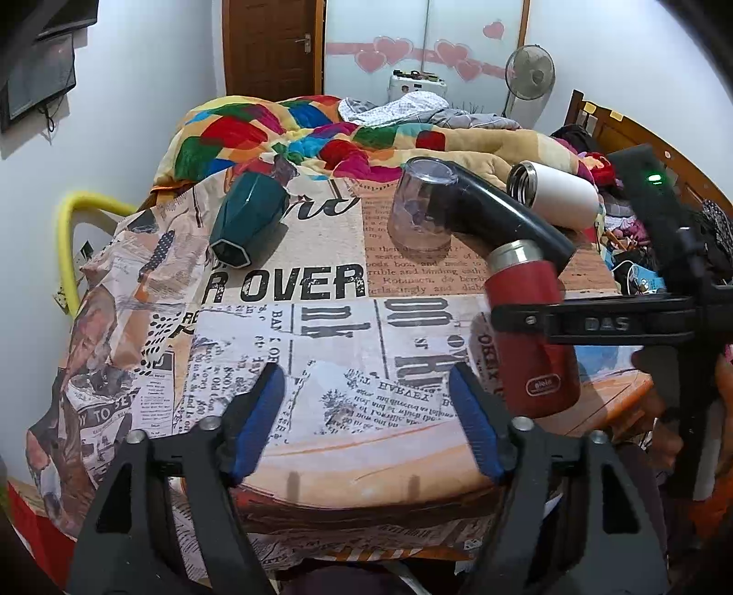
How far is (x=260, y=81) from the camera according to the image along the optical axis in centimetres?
193.0

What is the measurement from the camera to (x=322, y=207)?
1.124 ft

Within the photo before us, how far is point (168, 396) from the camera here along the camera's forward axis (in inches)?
9.05

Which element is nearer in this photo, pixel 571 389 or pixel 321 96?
pixel 571 389

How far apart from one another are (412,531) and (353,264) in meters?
0.307

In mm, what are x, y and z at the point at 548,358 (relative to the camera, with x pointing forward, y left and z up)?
(151, -116, -41)

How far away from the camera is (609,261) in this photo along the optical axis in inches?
25.67

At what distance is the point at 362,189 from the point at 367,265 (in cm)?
30.0

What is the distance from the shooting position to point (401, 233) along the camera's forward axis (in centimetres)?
29.4

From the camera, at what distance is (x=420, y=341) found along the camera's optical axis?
0.753 ft

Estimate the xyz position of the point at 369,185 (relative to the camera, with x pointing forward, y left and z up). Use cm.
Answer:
(52.8, -0.3, 21.6)

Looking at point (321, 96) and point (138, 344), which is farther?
point (321, 96)

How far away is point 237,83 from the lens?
1889 millimetres

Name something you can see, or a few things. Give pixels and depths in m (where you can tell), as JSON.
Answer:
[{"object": "clear cup", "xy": [419, 206]}, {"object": "red cup", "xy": [532, 340], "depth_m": 0.159}, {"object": "colourful blanket", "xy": [284, 133], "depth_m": 0.720}, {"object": "dark green cup", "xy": [248, 215], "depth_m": 0.248}, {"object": "newspaper-print tablecloth", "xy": [298, 330], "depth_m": 0.233}]

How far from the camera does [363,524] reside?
0.214 metres

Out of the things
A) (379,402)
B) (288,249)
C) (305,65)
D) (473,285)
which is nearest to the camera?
(379,402)

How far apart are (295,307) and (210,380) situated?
0.100 metres

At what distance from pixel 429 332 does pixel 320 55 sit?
6.869 feet
